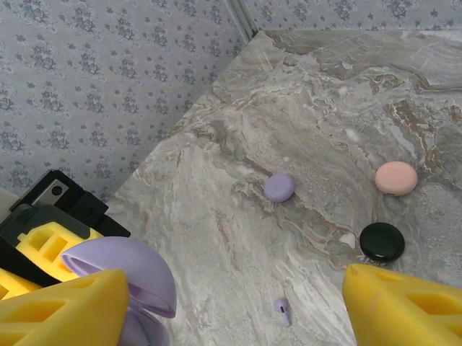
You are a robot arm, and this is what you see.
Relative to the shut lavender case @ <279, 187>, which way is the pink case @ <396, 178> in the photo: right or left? right
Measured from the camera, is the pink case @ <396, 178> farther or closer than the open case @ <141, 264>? farther
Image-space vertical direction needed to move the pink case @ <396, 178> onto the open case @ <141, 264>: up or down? down
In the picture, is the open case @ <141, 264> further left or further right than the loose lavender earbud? left
